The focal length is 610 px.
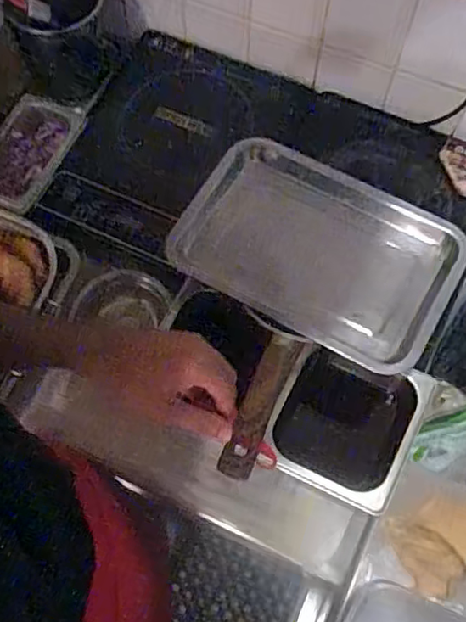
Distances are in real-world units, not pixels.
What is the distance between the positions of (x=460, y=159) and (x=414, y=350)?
311 mm

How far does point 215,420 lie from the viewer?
0.55 metres

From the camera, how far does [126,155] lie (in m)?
0.90

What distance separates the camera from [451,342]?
4.148 ft

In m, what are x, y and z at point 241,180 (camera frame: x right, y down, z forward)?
(0.010, -0.160, 0.779)

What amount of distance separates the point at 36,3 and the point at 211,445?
0.63 metres

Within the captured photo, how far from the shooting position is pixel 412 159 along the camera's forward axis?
88.3 cm

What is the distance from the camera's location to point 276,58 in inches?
36.62

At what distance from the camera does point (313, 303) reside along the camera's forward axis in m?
0.71

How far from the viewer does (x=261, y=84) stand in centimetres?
96.7

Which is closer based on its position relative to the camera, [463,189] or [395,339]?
[395,339]

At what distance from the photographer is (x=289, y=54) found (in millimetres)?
916

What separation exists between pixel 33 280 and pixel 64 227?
85mm

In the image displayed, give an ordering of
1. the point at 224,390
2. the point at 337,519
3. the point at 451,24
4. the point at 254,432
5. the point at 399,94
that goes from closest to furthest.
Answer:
the point at 224,390
the point at 254,432
the point at 337,519
the point at 451,24
the point at 399,94

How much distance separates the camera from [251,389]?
651 mm

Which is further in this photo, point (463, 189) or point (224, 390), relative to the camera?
point (463, 189)

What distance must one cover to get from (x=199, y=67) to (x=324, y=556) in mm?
743

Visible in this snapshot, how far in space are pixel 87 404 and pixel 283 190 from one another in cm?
36.8

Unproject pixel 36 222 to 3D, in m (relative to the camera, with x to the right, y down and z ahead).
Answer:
(-0.267, -0.118, 0.832)

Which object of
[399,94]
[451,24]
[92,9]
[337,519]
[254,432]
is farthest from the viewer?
[92,9]

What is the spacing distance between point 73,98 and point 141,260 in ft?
1.05

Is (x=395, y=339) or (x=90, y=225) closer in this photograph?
(x=395, y=339)

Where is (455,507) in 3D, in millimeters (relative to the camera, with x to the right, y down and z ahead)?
(258, 228, 692)
